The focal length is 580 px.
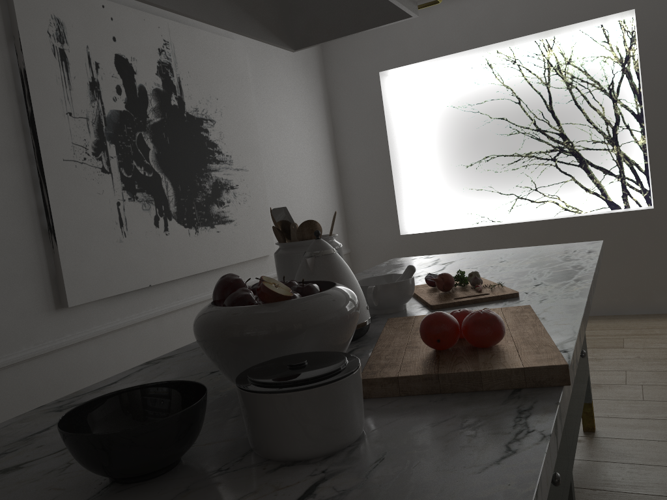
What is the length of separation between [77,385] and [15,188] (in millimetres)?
820

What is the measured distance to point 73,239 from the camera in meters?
2.35

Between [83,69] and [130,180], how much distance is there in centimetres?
50

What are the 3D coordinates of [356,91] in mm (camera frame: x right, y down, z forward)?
(181, -1239, 4513)

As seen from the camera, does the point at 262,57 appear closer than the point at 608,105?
Yes

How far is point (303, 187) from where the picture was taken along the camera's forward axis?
4.14m

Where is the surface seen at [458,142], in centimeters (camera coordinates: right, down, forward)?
(100, -86, 462)

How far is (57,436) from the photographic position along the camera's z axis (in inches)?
34.1

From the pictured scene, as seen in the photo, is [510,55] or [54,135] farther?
[510,55]

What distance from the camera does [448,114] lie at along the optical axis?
4.63m

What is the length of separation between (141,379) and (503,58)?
4037 millimetres

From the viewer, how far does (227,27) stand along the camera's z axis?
146cm

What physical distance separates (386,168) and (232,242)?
5.48ft

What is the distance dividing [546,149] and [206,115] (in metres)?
2.57

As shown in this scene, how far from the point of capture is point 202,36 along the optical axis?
321cm

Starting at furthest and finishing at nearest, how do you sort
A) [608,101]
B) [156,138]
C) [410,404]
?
1. [608,101]
2. [156,138]
3. [410,404]

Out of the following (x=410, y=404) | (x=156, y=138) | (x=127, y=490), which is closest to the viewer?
(x=127, y=490)

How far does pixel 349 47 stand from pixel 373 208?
1.26 m

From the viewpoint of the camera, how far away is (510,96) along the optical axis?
173 inches

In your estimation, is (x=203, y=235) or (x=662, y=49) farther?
(x=662, y=49)

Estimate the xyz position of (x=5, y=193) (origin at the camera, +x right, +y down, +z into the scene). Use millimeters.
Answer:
(-1224, -213, 2156)

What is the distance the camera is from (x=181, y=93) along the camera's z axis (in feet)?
9.88

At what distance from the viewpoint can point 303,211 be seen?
4.12 m
